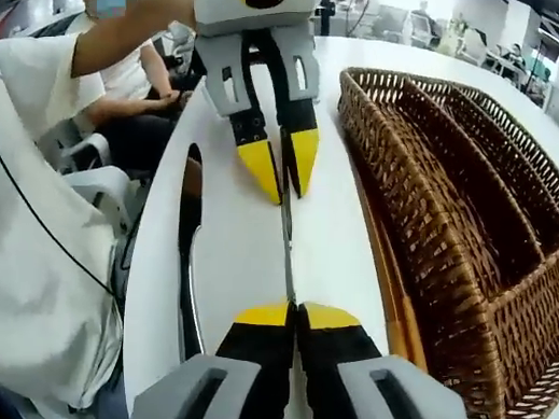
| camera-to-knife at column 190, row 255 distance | 14.6 cm |
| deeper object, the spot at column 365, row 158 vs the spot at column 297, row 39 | the spot at column 365, row 158 |
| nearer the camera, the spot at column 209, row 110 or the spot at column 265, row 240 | the spot at column 265, row 240 |
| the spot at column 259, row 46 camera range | 14.3 cm |
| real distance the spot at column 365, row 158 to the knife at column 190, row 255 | 15.7 cm |
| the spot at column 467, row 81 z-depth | 37.2 cm |
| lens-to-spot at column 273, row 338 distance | 7.3 cm |
